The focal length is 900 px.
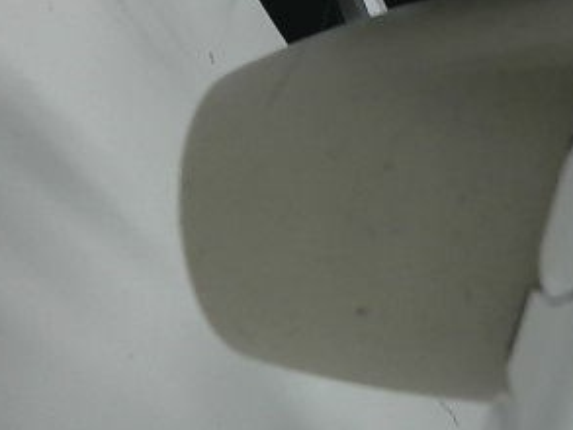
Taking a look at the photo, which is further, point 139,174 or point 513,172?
point 139,174

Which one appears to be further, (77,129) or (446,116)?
(77,129)

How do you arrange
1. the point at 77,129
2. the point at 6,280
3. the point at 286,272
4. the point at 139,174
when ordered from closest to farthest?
1. the point at 286,272
2. the point at 6,280
3. the point at 77,129
4. the point at 139,174

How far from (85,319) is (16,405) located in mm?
50

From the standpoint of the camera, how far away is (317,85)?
126 millimetres

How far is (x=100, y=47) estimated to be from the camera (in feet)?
1.402

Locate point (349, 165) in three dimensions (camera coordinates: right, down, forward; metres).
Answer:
(0.008, -0.007, 0.119)

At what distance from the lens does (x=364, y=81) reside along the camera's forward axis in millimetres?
121

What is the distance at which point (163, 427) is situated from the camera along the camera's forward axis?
16.13 inches

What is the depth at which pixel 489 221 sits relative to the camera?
0.354 feet

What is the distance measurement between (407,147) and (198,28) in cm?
41.7

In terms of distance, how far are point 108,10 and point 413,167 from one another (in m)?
0.352

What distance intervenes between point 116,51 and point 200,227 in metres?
0.319

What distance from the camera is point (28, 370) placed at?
0.346 meters

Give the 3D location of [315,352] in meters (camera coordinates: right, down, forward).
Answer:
(0.004, 0.019, 0.130)

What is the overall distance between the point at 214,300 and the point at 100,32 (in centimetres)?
31.7

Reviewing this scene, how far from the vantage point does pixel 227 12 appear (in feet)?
1.811

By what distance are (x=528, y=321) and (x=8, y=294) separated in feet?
0.926

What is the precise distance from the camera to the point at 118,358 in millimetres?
392

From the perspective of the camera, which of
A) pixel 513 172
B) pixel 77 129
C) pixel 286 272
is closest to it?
pixel 513 172

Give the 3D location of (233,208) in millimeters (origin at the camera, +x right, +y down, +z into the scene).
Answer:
(-7, -1, 132)

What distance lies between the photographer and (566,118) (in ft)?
0.340
